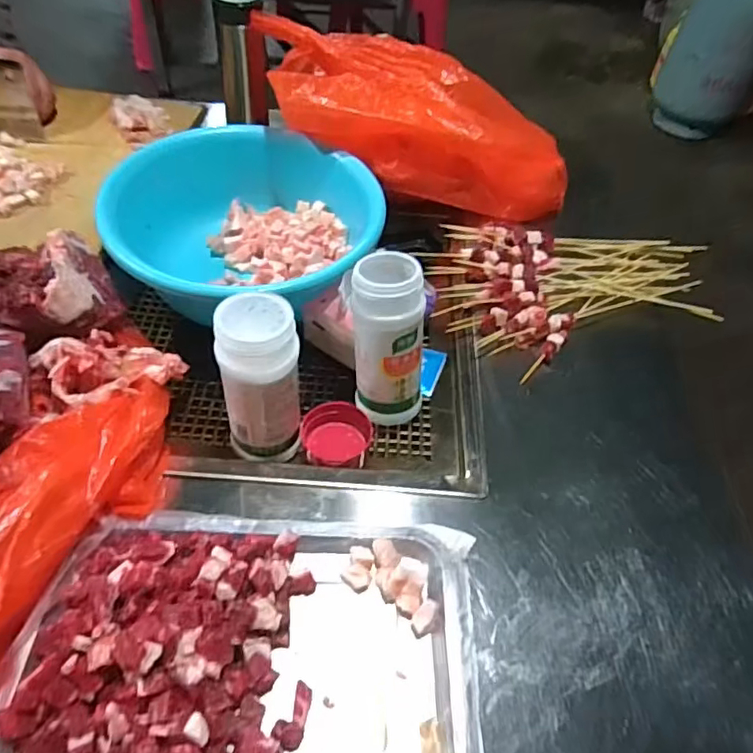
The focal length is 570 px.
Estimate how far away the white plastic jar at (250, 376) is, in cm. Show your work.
Edge pixels: (252, 291), (259, 461)
Real size ~ 14.3 cm
Size in the image = sqrt((259 - 252)**2 + (461 - 291)**2) = 170 px
Depth = focal length * real size / size in the image = 570 * 14.3 / 170 = 47.9 cm
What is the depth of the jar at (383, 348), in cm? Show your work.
Edge pixels: (388, 250), (388, 425)
Real size ~ 15.9 cm
Size in the image = 425 - 250 = 175 px
Depth = focal length * real size / size in the image = 570 * 15.9 / 175 = 51.8 cm
